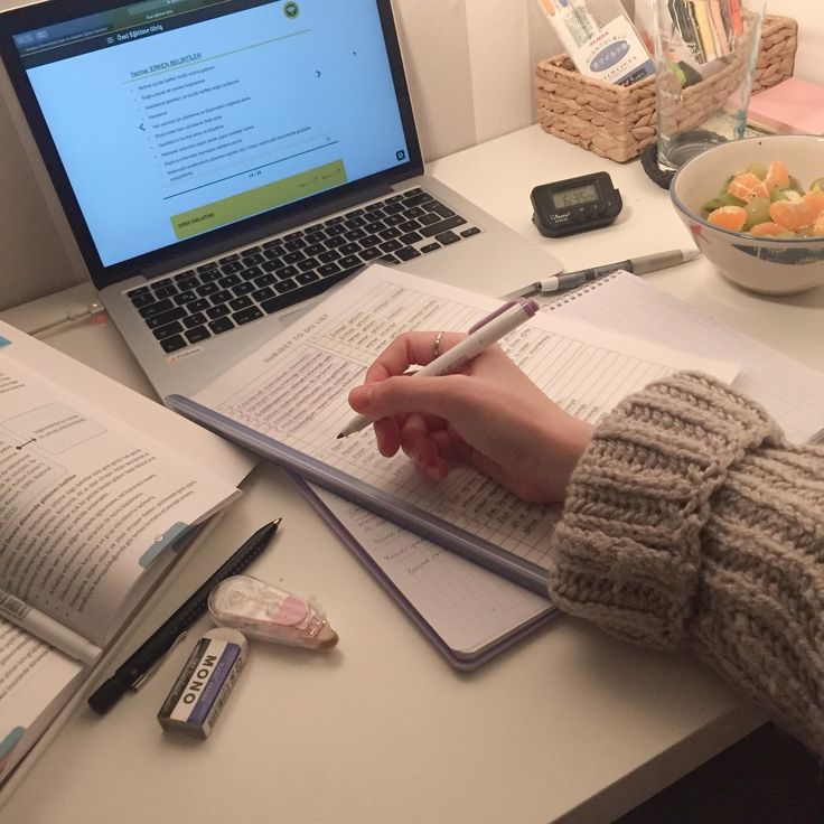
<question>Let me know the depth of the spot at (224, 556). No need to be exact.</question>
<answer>approximately 738 millimeters</answer>
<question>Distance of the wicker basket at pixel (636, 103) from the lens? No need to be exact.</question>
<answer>approximately 1031 millimeters</answer>
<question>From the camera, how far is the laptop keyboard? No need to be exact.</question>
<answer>approximately 962 millimeters</answer>
